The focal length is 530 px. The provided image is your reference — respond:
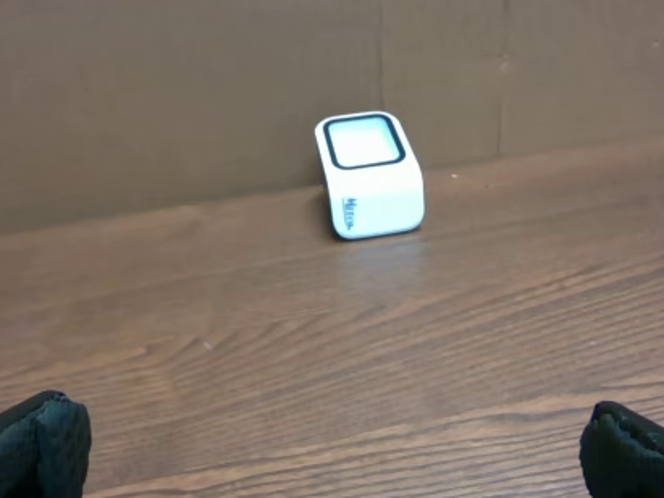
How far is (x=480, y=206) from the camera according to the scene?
54.6cm

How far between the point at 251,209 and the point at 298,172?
0.08m

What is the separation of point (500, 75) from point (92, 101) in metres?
0.46

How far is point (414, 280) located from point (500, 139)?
11.56 inches

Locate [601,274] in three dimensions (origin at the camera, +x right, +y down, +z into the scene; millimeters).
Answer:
(219, 20, 426)

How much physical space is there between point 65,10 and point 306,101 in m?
0.26

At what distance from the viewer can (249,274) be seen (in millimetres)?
471

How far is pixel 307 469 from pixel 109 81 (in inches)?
17.81

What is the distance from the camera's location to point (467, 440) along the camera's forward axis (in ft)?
0.98

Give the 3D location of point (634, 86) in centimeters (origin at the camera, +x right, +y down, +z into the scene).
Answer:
(37.4, -20.1, 64.2)

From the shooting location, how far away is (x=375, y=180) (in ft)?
1.59

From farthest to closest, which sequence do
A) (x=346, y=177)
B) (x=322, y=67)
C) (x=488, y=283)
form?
(x=322, y=67), (x=346, y=177), (x=488, y=283)

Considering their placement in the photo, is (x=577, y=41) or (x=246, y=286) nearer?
(x=246, y=286)

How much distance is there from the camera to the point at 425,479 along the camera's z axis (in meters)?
0.28

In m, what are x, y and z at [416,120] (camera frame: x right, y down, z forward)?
(0.099, -0.151, 0.616)

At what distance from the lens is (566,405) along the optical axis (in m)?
0.32

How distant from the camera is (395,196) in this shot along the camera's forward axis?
490mm

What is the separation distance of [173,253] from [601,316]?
14.91 inches

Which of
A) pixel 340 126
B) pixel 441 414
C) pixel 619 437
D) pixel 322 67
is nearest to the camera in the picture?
pixel 619 437

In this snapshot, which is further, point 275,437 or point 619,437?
point 275,437

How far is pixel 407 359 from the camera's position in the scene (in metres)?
0.36

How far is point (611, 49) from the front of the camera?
2.017 ft

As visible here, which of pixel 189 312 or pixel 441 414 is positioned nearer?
pixel 441 414
